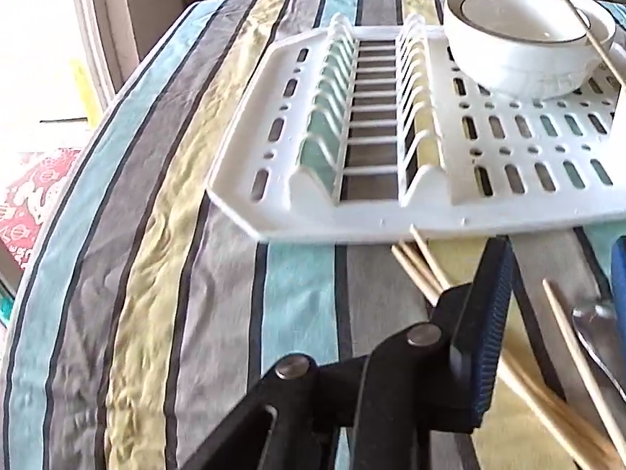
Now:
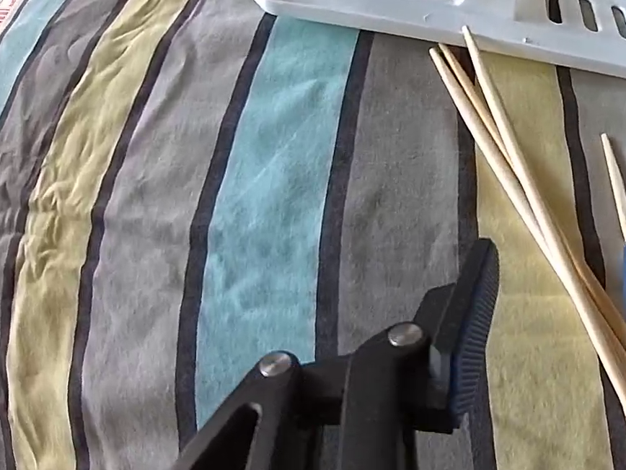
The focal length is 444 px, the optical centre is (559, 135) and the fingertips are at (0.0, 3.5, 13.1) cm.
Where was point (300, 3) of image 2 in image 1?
[283, 231]
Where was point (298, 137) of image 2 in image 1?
[309, 336]
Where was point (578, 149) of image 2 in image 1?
[525, 299]
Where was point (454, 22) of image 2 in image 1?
[404, 223]
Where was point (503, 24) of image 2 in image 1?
[443, 213]
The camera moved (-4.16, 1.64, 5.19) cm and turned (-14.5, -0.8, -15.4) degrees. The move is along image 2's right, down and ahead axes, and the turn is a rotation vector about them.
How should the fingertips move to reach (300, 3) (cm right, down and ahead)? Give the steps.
In image 1: (283, 231)
Lens distortion: too large to triangulate
Depth ~ 17.5 cm
Right of the camera ~ -12.1 cm
Down from the camera ~ -6.1 cm
From the fingertips = (right, down, depth) - fingertips = (-12.1, -6.1, 17.5) - (0.0, 3.5, 13.1) = (-12.1, -9.6, 4.4) cm
Between the fingers? no
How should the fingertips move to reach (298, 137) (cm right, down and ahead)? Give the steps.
In image 1: (309, 336)
Lens distortion: too large to triangulate
Depth ~ 15.7 cm
Right of the camera ~ -10.5 cm
Down from the camera ~ 0.1 cm
From the fingertips = (right, down, depth) - fingertips = (-10.5, 0.1, 15.7) - (0.0, 3.5, 13.1) = (-10.5, -3.4, 2.6) cm
Between the fingers? no
